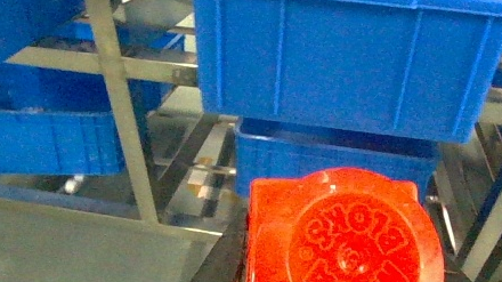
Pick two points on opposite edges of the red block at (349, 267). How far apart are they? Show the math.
True size ≈ 3.0 cm
Endpoints: (247, 264), (443, 271)
Size in pixels = √((443 - 247)² + (271 - 264)²) = 196 px
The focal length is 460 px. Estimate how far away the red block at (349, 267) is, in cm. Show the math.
Depth = focal length · true size / size in pixels = 460 · 3.0 / 196 = 7.0 cm
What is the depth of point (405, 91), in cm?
49.3
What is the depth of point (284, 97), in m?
0.520
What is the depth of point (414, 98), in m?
0.497
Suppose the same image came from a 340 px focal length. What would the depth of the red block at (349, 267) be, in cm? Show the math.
Depth = focal length · true size / size in pixels = 340 · 3.0 / 196 = 5.2 cm
